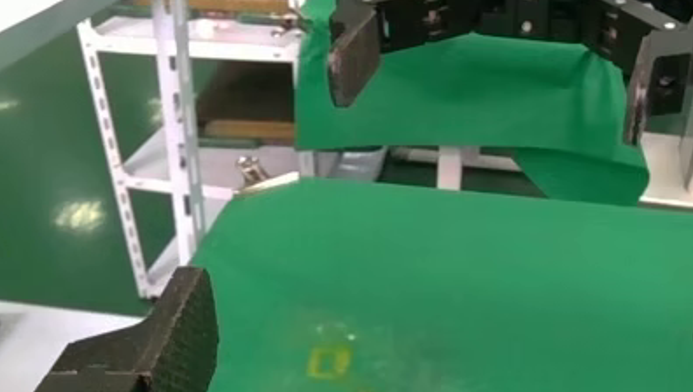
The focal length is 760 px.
**Find the distance between the spot at pixel x=275, y=151 and the camera. I need it in metres. Round it. Answer in a sentence.**
From where the picture was taken, the spot at pixel x=275, y=151 is about 1.9 m away.

**The spot at pixel x=244, y=98 closer than the spot at pixel x=83, y=219? True or false?**
True

**Does the spot at pixel x=517, y=265 lie beyond 2 m of the camera? True or false?**
False

**What distance separates the spot at pixel x=21, y=230 from the camera? I need it in metres. Round it. Answer in a sentence.**
Measured from the camera, the spot at pixel x=21, y=230 is 2.3 m away.

**Which is farther from the spot the photo was taken from, the spot at pixel x=574, y=186 or the spot at pixel x=135, y=237? Answer in a sentence.**
Comparing the spot at pixel x=574, y=186 with the spot at pixel x=135, y=237, the object at greater depth is the spot at pixel x=135, y=237.

